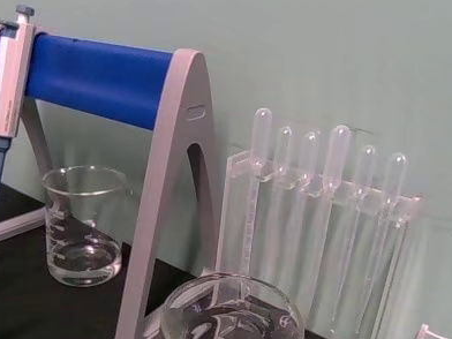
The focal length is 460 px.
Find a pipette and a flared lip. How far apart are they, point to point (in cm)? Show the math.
Pipette: pixel (396, 171), depth: about 32.5 cm
Flared lip: pixel (119, 178), depth: about 51.9 cm
Offset across the image: about 23.5 cm
Depth offset = 51.9 - 32.5 = 19.4 cm
Total distance = sqrt(offset across the image^2 + depth offset^2) = sqrt(23.5^2 + 19.4^2) = 30.5 cm
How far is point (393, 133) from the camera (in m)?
0.37
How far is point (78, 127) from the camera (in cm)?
62.0
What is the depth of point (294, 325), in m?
0.15
